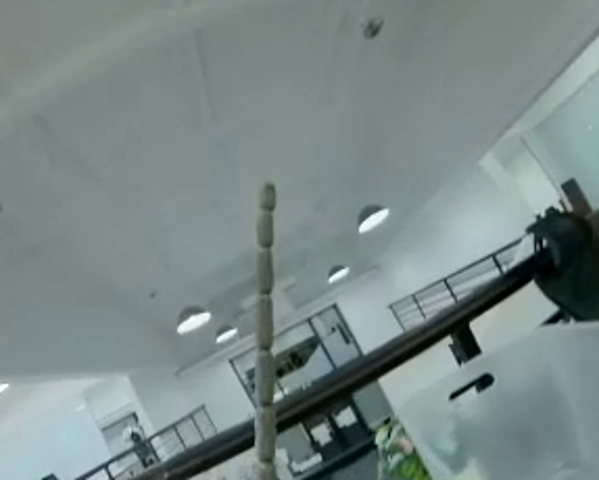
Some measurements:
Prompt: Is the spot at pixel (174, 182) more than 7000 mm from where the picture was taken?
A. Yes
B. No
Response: B

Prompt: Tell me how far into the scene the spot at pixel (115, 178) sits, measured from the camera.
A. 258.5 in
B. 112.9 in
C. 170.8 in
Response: B

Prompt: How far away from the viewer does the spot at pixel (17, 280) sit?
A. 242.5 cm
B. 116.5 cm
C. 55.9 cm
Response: A

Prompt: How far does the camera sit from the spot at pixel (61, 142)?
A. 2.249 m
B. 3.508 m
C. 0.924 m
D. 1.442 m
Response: A

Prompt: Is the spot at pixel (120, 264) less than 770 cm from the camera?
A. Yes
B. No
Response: A

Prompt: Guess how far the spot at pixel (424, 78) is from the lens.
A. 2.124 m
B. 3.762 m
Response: B

